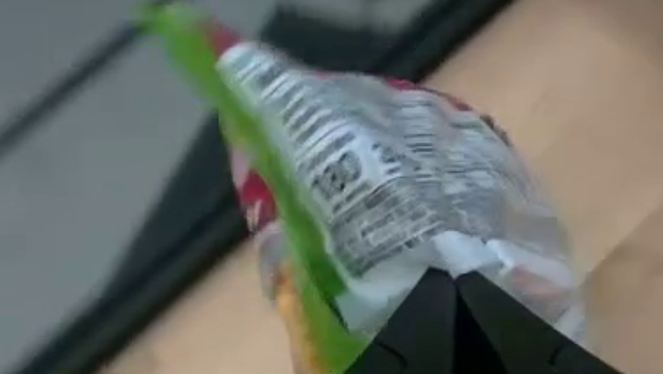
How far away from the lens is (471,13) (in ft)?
0.836

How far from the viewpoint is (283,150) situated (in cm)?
11.6

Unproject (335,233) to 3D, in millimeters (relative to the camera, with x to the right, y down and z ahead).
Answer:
(1, 9, 111)

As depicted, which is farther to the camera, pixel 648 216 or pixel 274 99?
pixel 648 216

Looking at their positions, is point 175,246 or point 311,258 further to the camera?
point 175,246

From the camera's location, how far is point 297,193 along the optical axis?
115 mm

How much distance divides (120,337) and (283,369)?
0.072 m

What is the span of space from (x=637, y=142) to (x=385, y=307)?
6.60 inches

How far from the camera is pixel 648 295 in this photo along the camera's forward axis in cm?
19.9

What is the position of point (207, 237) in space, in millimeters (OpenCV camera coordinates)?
(-51, 21, 245)

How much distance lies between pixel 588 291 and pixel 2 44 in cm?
167.2

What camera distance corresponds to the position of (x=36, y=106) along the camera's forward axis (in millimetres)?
1409

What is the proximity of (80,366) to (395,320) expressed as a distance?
0.206m

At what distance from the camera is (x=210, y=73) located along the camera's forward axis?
12.7 cm

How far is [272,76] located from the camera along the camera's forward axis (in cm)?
12.1

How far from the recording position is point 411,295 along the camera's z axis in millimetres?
91

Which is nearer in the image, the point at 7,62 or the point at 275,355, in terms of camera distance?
the point at 275,355
